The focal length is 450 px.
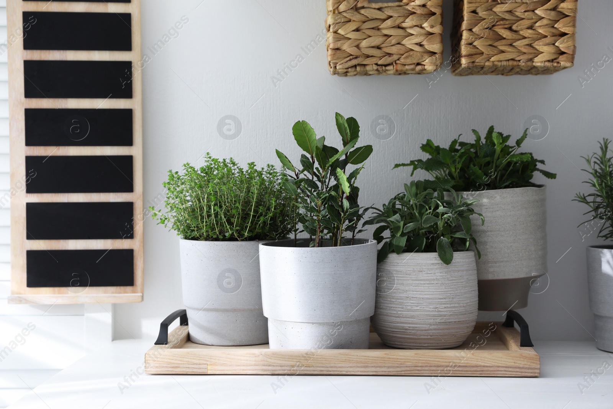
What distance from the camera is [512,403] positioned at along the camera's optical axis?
2.16 feet

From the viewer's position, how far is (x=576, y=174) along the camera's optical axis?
40.4 inches

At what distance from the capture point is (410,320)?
79cm

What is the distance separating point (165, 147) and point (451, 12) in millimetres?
719

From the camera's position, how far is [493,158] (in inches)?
34.5

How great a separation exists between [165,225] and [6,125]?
0.53 metres

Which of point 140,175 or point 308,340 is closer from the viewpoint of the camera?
point 308,340

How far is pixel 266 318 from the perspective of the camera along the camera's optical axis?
887mm

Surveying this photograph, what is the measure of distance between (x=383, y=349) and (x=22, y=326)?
845mm

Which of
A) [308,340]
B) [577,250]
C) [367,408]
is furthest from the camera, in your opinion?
[577,250]

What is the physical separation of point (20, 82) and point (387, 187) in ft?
2.84

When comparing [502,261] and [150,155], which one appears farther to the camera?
[150,155]

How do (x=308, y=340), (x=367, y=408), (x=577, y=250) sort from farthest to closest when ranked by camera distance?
(x=577, y=250) > (x=308, y=340) > (x=367, y=408)

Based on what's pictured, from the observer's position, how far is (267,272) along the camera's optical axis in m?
0.77

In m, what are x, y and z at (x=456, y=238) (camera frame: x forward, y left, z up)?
(0.84, -0.28, -0.06)

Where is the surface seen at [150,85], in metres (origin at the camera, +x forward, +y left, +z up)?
(1.04, 0.36, 0.27)

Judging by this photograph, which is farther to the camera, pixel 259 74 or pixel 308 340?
pixel 259 74

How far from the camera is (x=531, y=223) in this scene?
86 cm

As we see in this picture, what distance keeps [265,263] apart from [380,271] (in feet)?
0.68

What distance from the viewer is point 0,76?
1.06 m

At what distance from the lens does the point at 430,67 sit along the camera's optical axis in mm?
880

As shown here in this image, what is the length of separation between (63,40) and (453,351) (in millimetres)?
1045

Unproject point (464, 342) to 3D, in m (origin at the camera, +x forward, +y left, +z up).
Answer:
(0.87, -0.31, -0.27)
